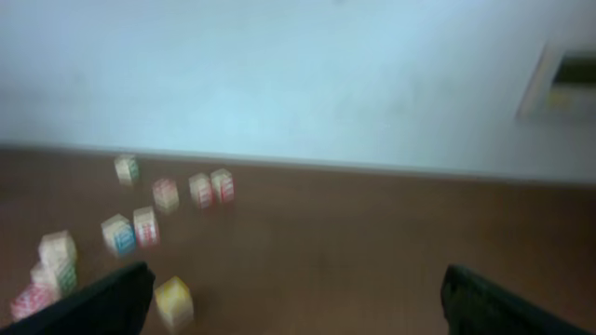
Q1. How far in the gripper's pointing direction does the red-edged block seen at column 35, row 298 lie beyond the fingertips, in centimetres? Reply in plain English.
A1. The remaining forward travel before the fingers are even with the red-edged block seen at column 35, row 298 is 18.4 centimetres.

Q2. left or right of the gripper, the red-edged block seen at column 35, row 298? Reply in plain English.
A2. To center on the red-edged block seen at column 35, row 298, the arm must translate left.

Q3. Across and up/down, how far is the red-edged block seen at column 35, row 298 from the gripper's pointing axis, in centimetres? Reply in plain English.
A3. Aligning the claw with the red-edged block seen at column 35, row 298 in the gripper's frame takes 30.9 centimetres to the left and 21.9 centimetres down.

